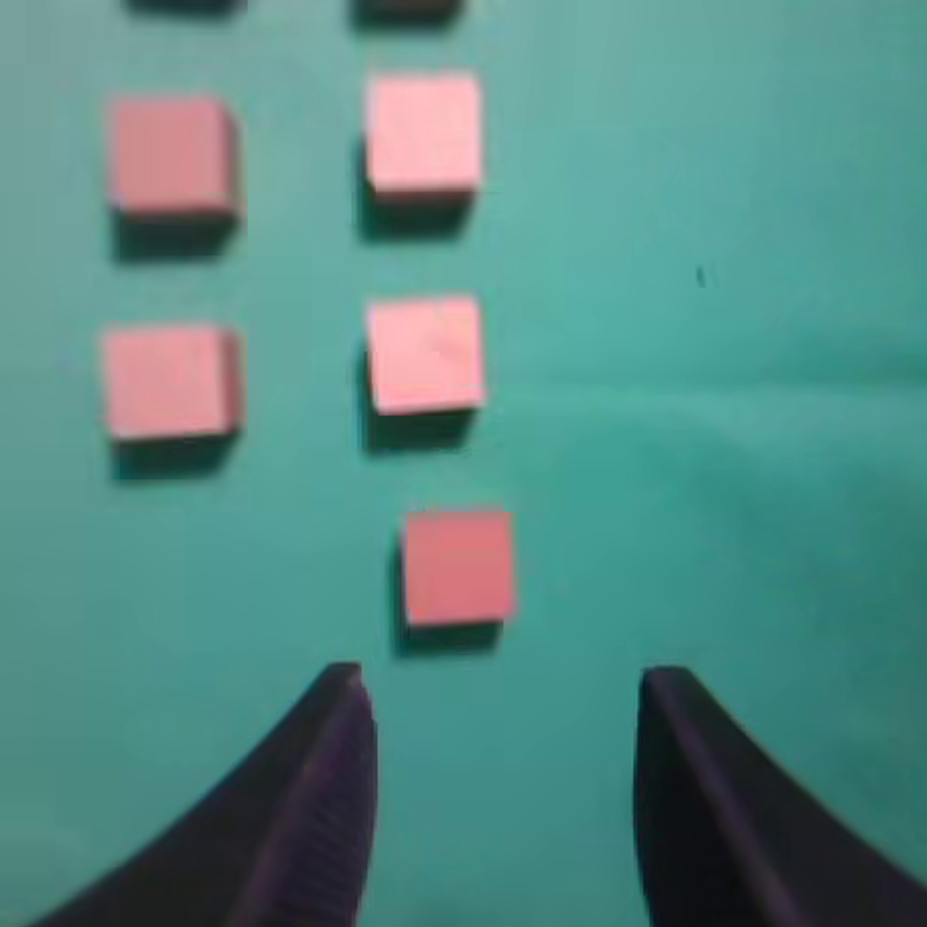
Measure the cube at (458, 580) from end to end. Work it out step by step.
Real size ≈ 3.2 cm
Endpoints: (455, 510), (461, 624)
Size in pixels = √((461 - 455)² + (624 - 510)²) = 114 px
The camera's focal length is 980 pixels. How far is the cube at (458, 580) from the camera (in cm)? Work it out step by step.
Depth = focal length · real size / size in pixels = 980 · 3.2 / 114 = 27.5 cm
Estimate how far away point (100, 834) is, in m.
0.30
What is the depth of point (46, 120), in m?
0.29
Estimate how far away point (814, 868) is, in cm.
7.6
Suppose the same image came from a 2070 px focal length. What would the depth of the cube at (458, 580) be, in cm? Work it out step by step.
Depth = focal length · real size / size in pixels = 2070 · 3.2 / 114 = 58.1 cm
